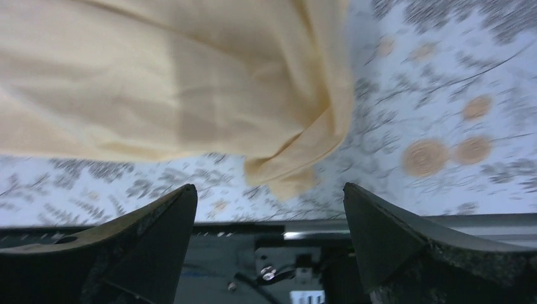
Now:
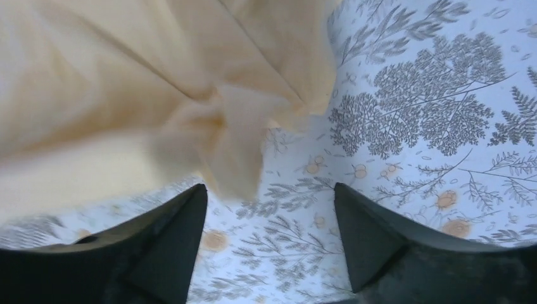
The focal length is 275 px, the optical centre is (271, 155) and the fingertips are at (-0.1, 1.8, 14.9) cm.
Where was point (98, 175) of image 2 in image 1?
out of view
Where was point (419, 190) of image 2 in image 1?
[449, 88]
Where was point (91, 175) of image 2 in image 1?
out of view
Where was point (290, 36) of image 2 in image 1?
out of view
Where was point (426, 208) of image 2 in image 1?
[449, 115]
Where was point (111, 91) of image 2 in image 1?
out of view
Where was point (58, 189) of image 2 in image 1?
out of view
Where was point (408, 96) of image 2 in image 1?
out of view
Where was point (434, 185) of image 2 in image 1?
[470, 85]
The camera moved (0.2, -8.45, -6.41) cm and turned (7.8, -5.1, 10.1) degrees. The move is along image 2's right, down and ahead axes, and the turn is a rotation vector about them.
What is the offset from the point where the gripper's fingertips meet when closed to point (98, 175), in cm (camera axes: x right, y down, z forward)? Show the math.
Match in image 1: out of view, so can't triangulate
Depth ~ 27.1 cm
Right of the camera ~ -17.2 cm
Down from the camera ~ 2.0 cm
Offset = (right, down, depth) - fingertips = (-17.2, 2.0, 27.1) - (-0.1, 1.8, 14.9) = (-17.1, 0.2, 12.2) cm
Between the fingers? no
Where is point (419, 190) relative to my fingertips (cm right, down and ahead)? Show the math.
Match in image 1: (449, 88)
Lens distortion: small
Without the rotation = (449, 88) rotated by (-7.8, 5.1, -10.1) degrees = (467, 91)
Shift in y = 91 - 190 = -99 px
Pixels from centre = 91 - 155 = -64 px
Depth = (focal length * move down - pixels from centre * move ahead) / shift = (275 * (-8.45) - (-64) * (-6.41)) / (-99) = (-2323.75 - 410.24) / (-99) = -2733.99 / (-99) = 27.6 cm
Right of the camera ~ 15.0 cm
Down from the camera ~ 3.6 cm
Offset = (right, down, depth) - fingertips = (15.0, 3.6, 27.6) - (-0.1, 1.8, 14.9) = (15.1, 1.8, 12.7) cm
Between the fingers? no
